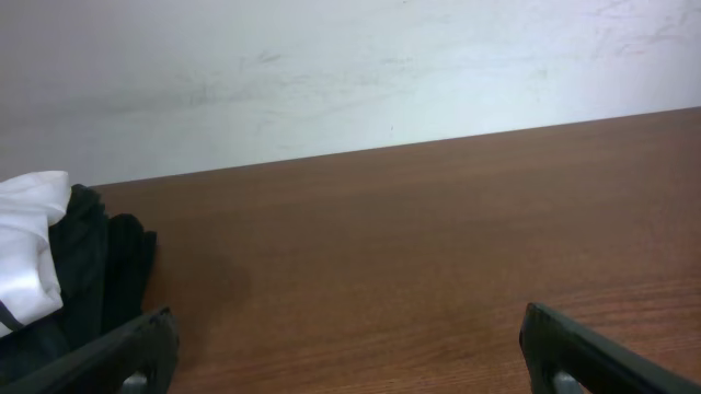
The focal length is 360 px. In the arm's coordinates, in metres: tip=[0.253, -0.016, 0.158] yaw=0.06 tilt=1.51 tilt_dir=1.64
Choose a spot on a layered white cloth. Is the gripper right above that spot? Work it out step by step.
Layered white cloth: pixel (35, 193)
Where the gripper would land: below the picture
Error right in the picture ~ -0.285 m
Error up in the picture ~ 0.204 m
Picture right, in the arm's axes = (cos(yaw), sin(yaw)) = (cos(0.06), sin(0.06)) = (0.998, 0.060)
Picture up, in the arm's axes = (-sin(yaw), cos(yaw)) = (-0.060, 0.998)
Move = error right * picture right + error up * picture up = -0.285 * (0.998, 0.060) + 0.204 * (-0.060, 0.998) = (-0.297, 0.186) m
New position = tip + move = (0.253, -0.016) + (-0.297, 0.186) = (-0.044, 0.170) m
Distance to move = sqrt((-0.297)**2 + 0.186**2) = 0.350 m
Lined up (within 0.02 m)? 0.350 >= 0.02, so no
